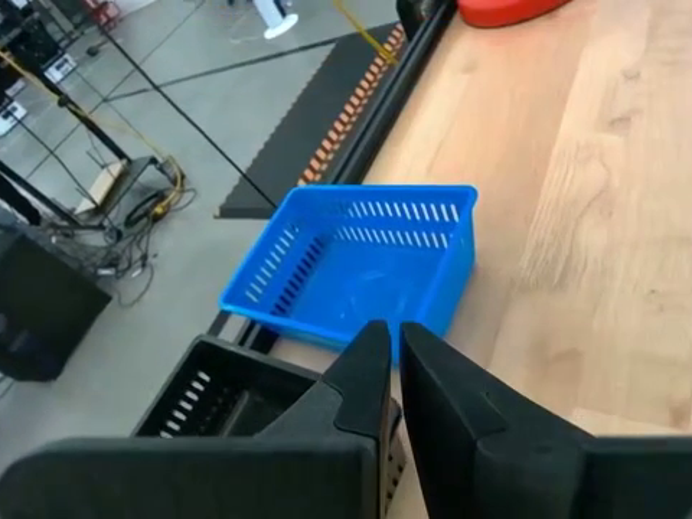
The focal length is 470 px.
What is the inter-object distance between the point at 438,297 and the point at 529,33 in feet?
1.105

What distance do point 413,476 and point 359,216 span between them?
0.576ft

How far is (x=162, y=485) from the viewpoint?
0.117 ft

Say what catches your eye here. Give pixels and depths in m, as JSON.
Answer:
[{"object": "blue basket", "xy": [359, 267], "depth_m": 0.346}]

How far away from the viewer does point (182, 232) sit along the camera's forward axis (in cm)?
221.1

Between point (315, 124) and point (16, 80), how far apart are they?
1355 millimetres

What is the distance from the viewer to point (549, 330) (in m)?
0.258

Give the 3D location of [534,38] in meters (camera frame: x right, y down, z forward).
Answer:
(0.179, -0.210, 0.442)

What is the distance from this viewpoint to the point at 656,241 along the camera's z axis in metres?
0.261

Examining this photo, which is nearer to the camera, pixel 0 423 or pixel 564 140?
pixel 564 140

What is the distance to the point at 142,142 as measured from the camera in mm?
3077

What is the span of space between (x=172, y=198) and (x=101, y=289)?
1.920 ft

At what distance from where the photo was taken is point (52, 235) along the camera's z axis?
7.982ft

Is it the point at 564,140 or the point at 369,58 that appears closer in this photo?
the point at 564,140

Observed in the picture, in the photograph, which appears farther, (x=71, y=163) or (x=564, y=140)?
(x=71, y=163)

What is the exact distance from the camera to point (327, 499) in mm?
36

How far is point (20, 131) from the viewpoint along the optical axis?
12.267 feet

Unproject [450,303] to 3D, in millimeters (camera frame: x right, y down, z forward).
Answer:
(62, 26, 277)
